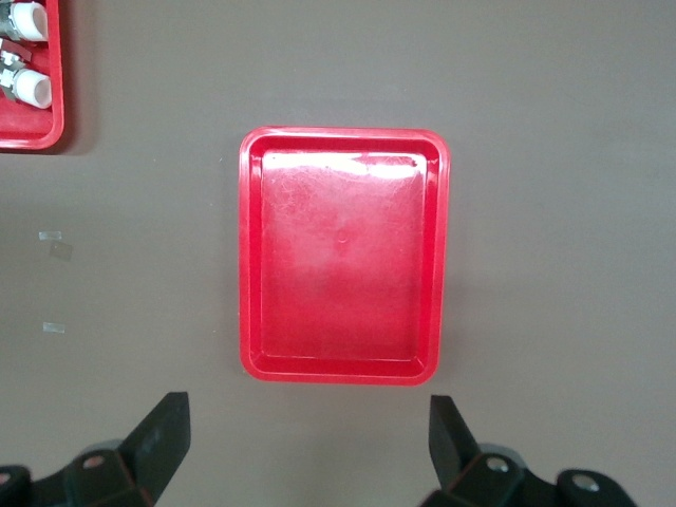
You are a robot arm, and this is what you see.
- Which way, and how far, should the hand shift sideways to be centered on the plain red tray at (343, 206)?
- Looks like 1.9 cm to the right.
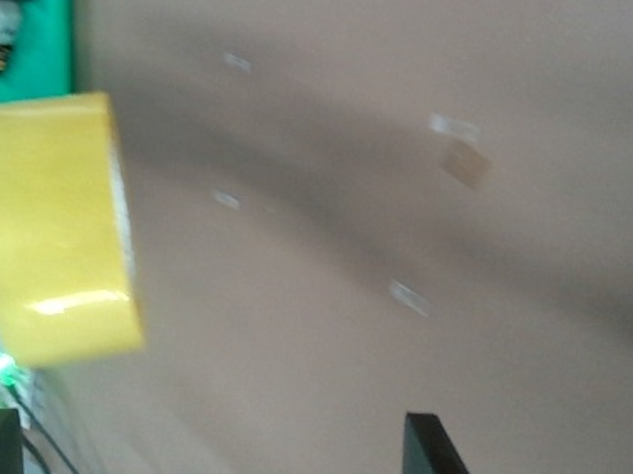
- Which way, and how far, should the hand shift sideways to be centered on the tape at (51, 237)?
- Looks like 8.5 cm to the left.
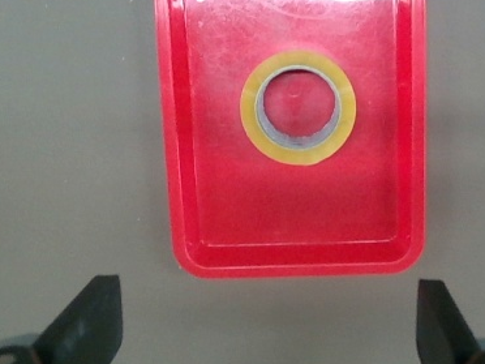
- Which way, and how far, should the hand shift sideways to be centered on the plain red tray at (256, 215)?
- Looks like 4.1 cm to the left.
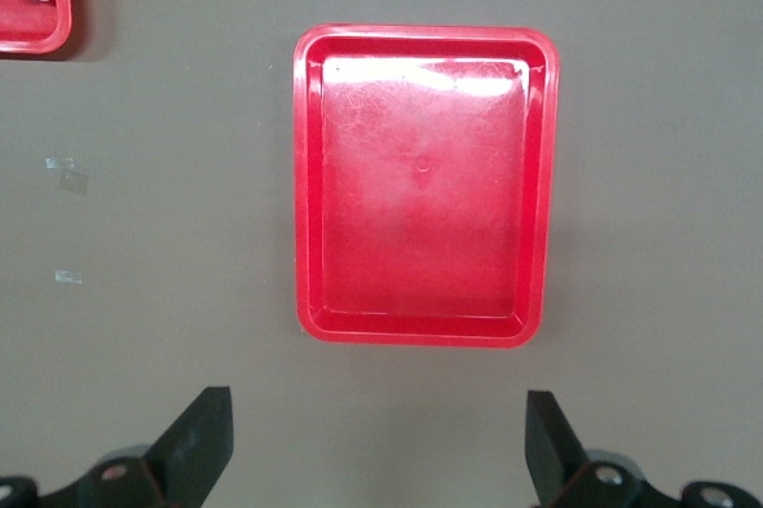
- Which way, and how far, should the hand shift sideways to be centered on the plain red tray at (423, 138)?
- Looks like 2.1 cm to the right.
